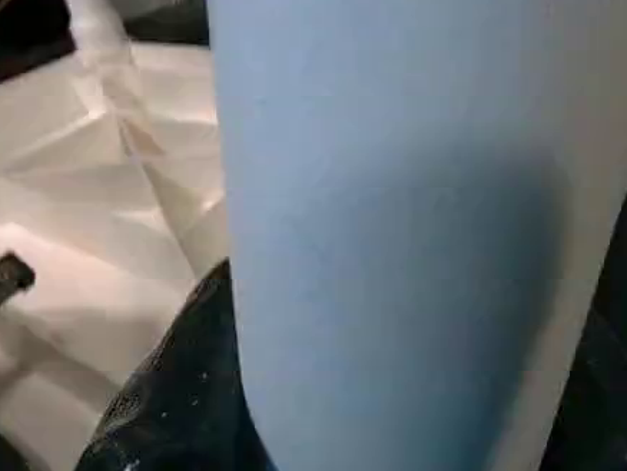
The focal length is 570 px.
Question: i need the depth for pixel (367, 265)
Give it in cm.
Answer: Its depth is about 5.2 cm.

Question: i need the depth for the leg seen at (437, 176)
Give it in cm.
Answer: Its depth is about 4.7 cm.

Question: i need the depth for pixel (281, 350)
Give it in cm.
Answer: Its depth is about 6.1 cm.

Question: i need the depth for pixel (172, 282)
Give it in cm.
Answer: Its depth is about 31.8 cm.

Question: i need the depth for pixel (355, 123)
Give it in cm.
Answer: Its depth is about 4.6 cm.

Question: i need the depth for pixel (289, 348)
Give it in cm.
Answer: Its depth is about 6.0 cm.

